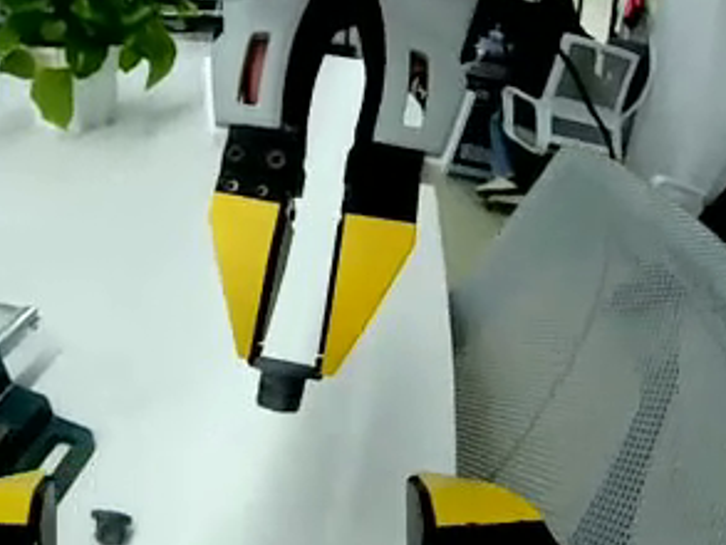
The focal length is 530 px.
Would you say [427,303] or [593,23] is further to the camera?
[593,23]

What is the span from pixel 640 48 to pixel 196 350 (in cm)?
260.9

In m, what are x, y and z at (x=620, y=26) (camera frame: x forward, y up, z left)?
(2.322, 1.233, -1.451)

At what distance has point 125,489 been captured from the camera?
0.215 m

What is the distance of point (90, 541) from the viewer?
0.608 feet

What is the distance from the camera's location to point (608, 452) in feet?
0.785

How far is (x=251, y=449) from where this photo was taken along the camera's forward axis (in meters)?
0.258

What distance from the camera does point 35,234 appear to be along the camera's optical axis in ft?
1.303

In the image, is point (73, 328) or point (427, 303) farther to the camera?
point (427, 303)

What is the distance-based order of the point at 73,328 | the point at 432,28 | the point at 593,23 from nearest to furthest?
the point at 432,28, the point at 73,328, the point at 593,23

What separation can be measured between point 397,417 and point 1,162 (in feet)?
1.846

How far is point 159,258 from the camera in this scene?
15.81 inches

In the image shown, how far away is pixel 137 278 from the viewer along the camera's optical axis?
371 mm

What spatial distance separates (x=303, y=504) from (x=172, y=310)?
6.94 inches

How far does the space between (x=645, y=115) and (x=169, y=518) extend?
8.715ft

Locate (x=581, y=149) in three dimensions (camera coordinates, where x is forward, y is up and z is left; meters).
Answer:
(0.370, 0.089, -0.171)

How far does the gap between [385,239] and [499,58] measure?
283.0 centimetres

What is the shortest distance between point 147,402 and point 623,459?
25.7cm

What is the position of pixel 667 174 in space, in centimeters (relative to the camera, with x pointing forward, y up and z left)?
(196.7, 38.9, -135.1)

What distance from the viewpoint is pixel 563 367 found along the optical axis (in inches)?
11.73

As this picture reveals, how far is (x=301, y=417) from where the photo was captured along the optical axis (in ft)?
0.941

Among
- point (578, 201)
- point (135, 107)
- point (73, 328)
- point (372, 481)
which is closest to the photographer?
point (372, 481)

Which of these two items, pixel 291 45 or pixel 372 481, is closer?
pixel 291 45
